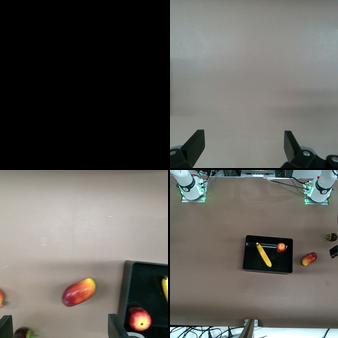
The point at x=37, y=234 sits 21 inches from the camera.
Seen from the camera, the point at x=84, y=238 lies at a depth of 21 inches.
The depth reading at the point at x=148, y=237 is 21 inches.
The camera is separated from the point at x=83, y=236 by 21 inches.
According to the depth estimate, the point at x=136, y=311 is 21 inches from the camera.
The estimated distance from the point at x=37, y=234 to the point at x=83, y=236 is 6 inches.
